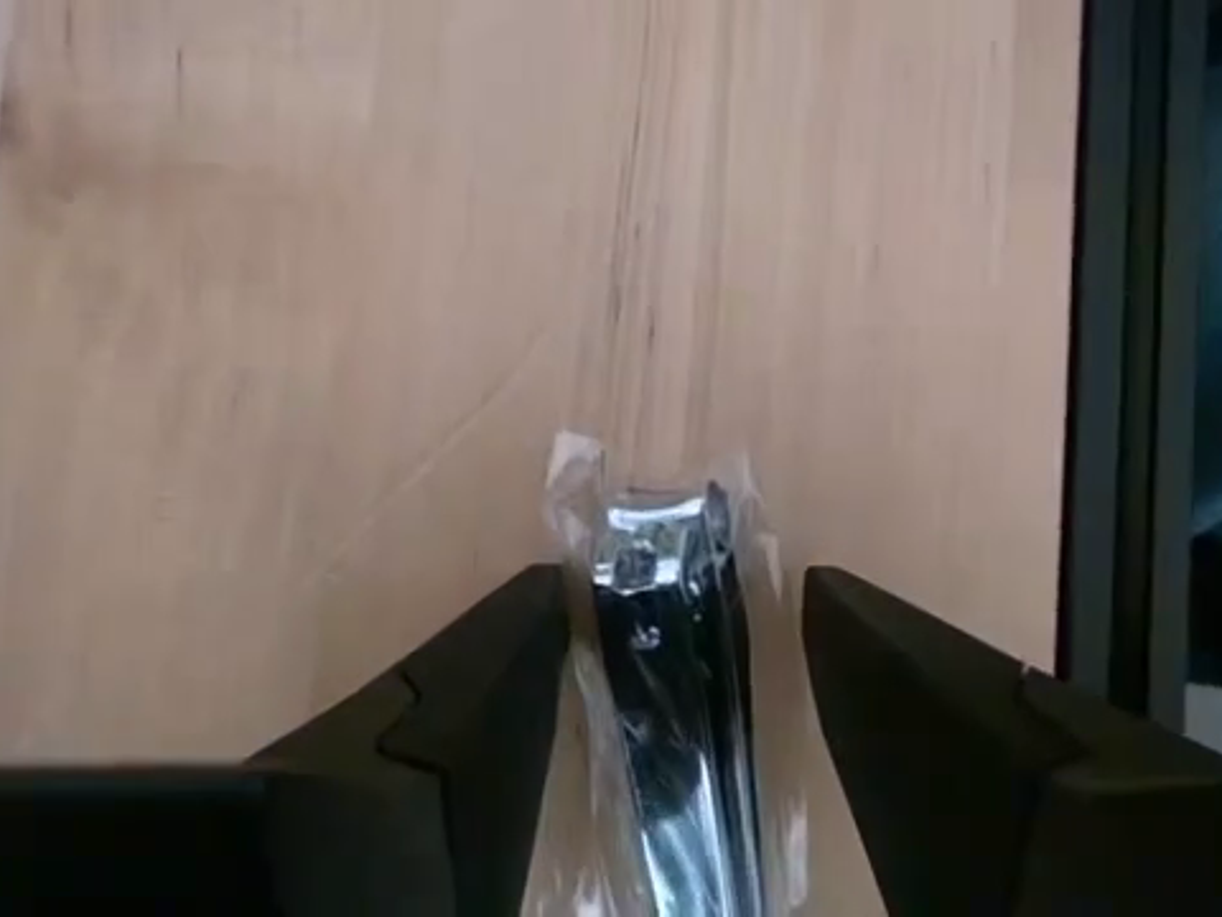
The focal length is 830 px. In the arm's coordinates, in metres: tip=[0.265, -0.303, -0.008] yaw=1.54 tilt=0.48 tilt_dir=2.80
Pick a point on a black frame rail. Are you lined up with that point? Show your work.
Black frame rail: pixel (1129, 383)
Going straight down, the gripper lands at: (686, 610)
Offset right in the image ≈ 0.059 m
Offset up in the image ≈ 0.030 m
Image right, in the arm's axes = (cos(yaw), sin(yaw)) = (cos(1.54), sin(1.54)) = (0.031, 1.000)
Image up, in the arm's axes = (-sin(yaw), cos(yaw)) = (-1.000, 0.031)
Move = offset right * image right + offset up * image up = 0.059 * (0.031, 1.000) + 0.030 * (-1.000, 0.031) = (-0.028, 0.060) m
Goal = tip + move = (0.265, -0.303) + (-0.028, 0.060) = (0.237, -0.243) m
Distance to move = sqrt((-0.028)^2 + 0.060^2) = 0.066 m
Lined up (within 0.02 m)? 0.066 >= 0.02, so no
